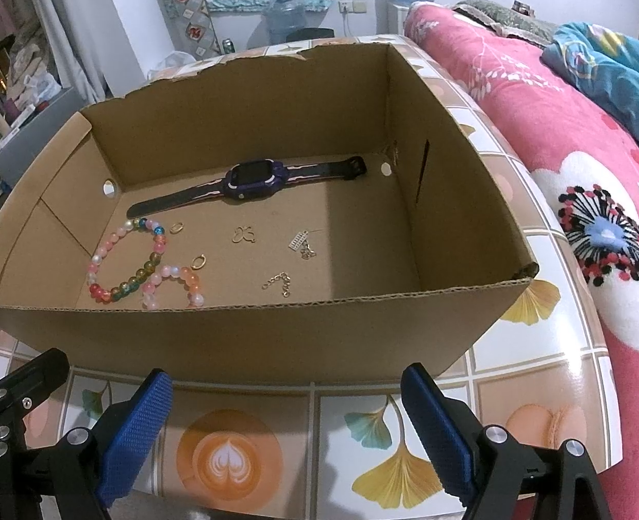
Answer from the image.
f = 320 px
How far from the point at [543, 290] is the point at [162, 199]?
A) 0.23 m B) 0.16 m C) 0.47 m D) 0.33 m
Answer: D) 0.33 m
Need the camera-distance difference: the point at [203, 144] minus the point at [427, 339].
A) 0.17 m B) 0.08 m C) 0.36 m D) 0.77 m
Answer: A) 0.17 m
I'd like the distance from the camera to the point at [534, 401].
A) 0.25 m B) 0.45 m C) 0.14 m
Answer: C) 0.14 m
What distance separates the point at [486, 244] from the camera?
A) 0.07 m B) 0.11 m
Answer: B) 0.11 m
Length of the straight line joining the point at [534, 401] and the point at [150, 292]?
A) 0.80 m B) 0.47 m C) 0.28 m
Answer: C) 0.28 m
